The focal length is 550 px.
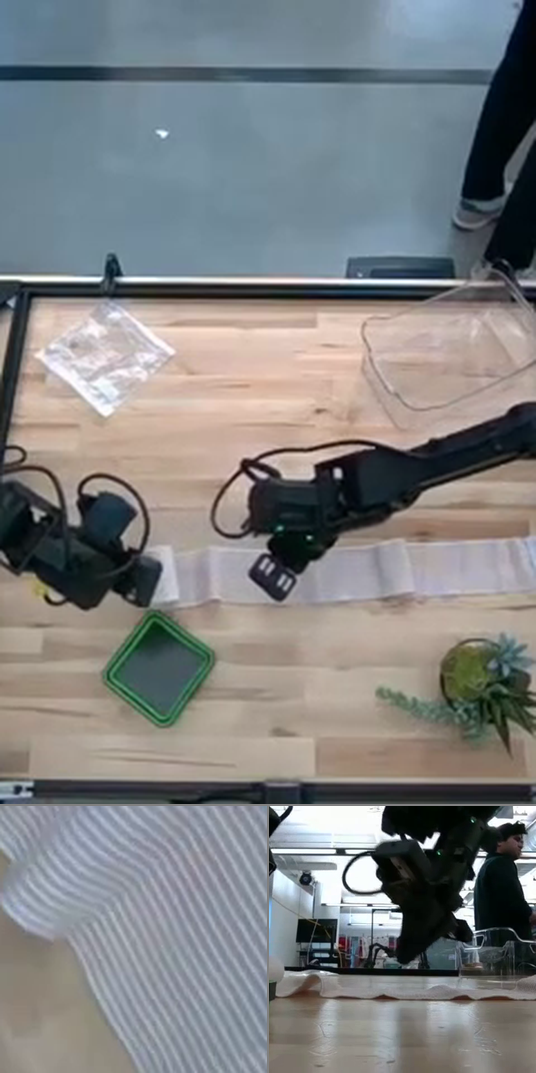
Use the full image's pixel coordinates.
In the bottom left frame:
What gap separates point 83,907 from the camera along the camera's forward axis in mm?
174

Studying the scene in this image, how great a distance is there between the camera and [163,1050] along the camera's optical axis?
160 mm

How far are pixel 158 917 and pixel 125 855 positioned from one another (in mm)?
20

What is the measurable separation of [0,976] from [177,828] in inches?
3.21

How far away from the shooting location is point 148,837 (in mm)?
161

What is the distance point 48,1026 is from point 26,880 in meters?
0.047

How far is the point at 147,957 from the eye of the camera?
0.164m

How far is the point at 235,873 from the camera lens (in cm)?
14.8

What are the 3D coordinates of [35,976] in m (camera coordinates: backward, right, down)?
(-0.188, -0.031, 0.013)

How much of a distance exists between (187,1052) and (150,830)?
63mm

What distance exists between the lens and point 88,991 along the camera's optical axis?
0.176 meters

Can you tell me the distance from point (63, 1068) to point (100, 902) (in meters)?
0.055

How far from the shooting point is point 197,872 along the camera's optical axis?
155 mm

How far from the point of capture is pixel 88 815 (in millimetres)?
167

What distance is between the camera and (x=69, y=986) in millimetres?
180

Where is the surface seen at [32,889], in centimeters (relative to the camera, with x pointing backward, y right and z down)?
(-17.6, -2.9, -1.4)

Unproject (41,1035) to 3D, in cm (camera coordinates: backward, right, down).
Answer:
(-18.7, -2.9, 3.2)
